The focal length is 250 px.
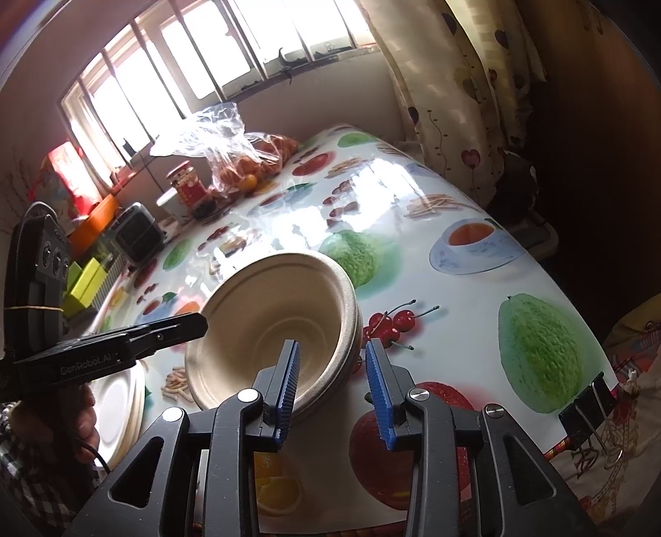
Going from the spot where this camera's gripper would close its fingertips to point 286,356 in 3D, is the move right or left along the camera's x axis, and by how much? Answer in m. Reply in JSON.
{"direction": "left", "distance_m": 0.019}

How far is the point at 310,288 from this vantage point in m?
0.187

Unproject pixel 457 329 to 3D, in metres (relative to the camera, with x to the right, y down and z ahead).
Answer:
(0.090, 0.034, 0.162)

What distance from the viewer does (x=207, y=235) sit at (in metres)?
0.441

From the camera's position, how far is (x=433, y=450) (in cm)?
5.0

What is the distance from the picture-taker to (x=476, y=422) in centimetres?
6.1

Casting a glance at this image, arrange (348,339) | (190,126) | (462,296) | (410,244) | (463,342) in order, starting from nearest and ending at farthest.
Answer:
1. (348,339)
2. (463,342)
3. (462,296)
4. (410,244)
5. (190,126)

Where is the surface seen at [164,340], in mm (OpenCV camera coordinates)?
(-104, 38, 132)

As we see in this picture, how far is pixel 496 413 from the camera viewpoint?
0.060m

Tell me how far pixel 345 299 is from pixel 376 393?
6.0 cm

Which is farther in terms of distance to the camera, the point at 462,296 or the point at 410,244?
the point at 410,244

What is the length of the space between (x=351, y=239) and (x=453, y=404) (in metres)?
0.194

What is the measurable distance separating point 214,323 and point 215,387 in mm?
51

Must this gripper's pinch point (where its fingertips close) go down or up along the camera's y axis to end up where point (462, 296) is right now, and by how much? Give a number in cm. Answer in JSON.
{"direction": "up", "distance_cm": 2.5}

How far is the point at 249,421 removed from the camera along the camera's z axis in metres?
0.069

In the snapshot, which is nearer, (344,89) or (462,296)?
(462,296)

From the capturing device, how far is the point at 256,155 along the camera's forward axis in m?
0.484

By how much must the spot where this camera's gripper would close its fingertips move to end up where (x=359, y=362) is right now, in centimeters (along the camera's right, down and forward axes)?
(2.0, 2.3, 5.0)

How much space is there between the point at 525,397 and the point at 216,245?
1.447 ft

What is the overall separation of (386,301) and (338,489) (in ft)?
0.484

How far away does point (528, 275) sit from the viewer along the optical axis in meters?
0.160

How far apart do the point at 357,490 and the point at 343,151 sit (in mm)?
503

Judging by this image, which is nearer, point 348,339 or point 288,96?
point 348,339

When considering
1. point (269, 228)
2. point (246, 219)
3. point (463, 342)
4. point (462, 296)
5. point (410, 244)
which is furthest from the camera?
point (246, 219)

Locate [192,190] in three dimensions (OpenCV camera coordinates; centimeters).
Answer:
(-30.2, -20.0, 47.7)

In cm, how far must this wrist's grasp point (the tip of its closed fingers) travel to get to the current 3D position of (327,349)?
4.0

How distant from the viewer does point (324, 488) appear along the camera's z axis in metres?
0.123
